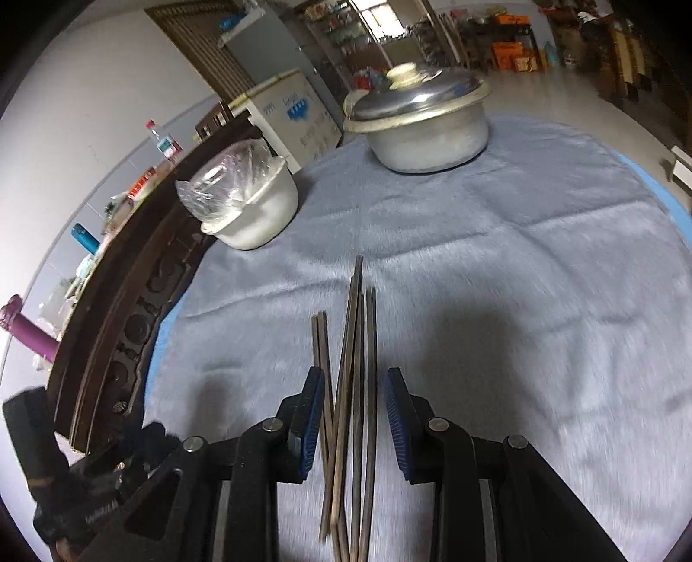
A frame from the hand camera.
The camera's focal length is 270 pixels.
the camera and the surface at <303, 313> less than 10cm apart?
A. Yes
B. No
B
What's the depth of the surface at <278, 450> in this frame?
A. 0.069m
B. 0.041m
A
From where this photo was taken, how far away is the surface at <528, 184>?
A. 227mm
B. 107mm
A
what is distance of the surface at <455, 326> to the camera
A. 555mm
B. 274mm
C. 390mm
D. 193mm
D
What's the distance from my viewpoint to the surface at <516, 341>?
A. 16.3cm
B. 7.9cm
A
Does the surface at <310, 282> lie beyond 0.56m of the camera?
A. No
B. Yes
A
